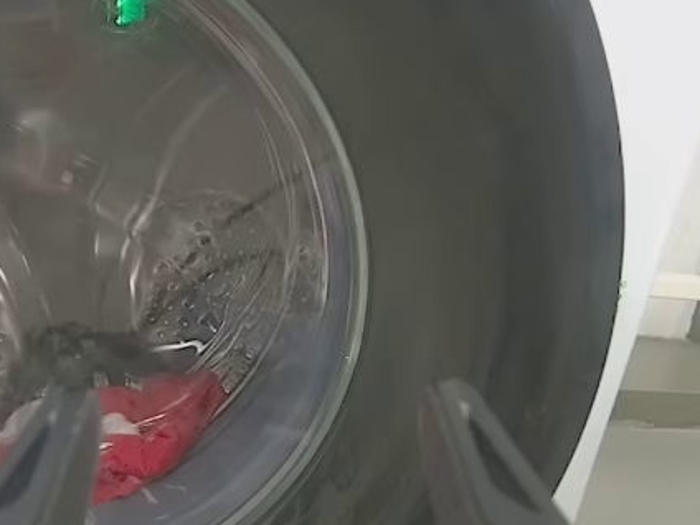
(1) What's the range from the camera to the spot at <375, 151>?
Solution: I'd estimate 12.3 in.
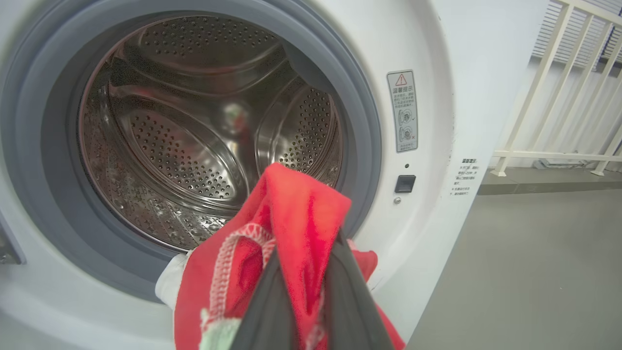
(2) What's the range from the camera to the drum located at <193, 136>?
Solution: I'd estimate 21.4 in.
